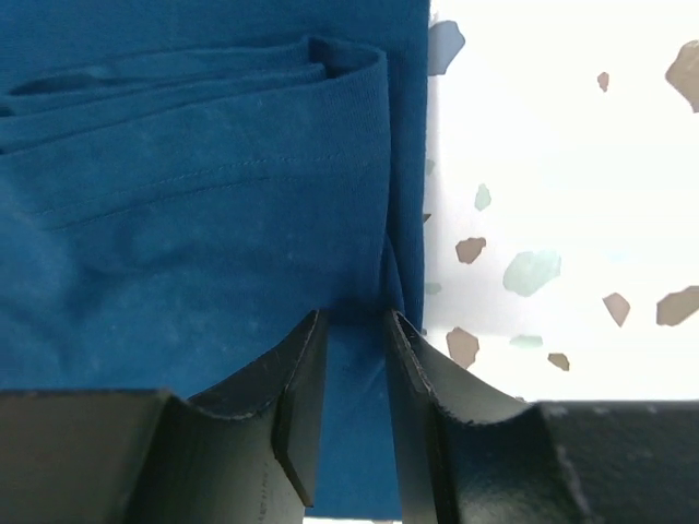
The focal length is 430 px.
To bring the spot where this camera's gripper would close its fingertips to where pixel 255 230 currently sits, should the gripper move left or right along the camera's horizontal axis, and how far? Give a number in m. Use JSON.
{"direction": "left", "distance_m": 0.034}

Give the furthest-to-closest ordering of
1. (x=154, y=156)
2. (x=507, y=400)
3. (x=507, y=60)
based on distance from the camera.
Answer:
1. (x=154, y=156)
2. (x=507, y=60)
3. (x=507, y=400)

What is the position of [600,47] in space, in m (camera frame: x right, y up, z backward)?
(0.065, 0.059, -0.114)

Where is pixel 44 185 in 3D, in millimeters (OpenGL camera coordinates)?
(-114, 30, -154)

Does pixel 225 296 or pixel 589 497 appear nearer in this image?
pixel 589 497

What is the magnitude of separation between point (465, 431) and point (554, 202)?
0.360 feet

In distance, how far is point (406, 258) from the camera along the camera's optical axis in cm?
14.5

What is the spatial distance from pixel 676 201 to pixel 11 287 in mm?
247

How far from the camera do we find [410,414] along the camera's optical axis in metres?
0.078

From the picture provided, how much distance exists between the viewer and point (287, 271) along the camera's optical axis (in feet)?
0.499

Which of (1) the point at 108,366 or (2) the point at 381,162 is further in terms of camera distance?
(1) the point at 108,366

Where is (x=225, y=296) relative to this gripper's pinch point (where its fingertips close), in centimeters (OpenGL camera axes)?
(-4.8, 0.8, -1.2)

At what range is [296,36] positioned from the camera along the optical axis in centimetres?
12.4

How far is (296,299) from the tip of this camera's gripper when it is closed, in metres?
0.023

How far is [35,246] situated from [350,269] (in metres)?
0.126

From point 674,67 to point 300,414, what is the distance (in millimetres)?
129

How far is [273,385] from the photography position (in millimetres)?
82

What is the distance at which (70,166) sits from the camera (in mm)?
150

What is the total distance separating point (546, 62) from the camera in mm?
118

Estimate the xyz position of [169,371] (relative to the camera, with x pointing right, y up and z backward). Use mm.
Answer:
(-81, -44, -184)

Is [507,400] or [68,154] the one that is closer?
[507,400]

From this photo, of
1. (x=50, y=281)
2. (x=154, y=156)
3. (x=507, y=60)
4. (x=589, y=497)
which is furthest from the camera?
(x=50, y=281)

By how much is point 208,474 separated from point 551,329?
13.8cm

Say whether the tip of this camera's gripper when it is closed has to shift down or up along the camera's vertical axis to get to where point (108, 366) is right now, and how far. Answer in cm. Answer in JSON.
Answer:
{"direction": "down", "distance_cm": 2.6}

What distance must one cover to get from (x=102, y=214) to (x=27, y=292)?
0.190 feet

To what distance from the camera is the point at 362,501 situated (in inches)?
7.93

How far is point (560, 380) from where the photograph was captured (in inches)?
6.39
